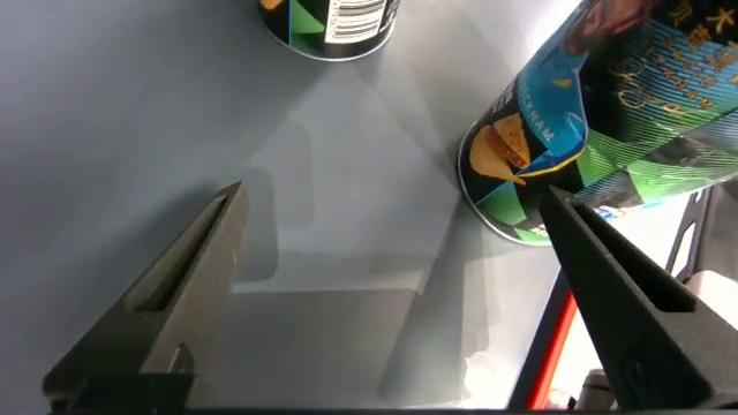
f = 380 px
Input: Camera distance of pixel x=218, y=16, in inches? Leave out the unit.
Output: 7.0
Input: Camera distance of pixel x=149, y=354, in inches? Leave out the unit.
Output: 2.6
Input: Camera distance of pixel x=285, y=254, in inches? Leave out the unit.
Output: 5.7
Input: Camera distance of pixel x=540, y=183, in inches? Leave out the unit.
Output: 5.0
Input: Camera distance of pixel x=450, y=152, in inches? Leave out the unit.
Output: 6.8
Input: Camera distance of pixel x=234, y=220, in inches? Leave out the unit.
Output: 4.4
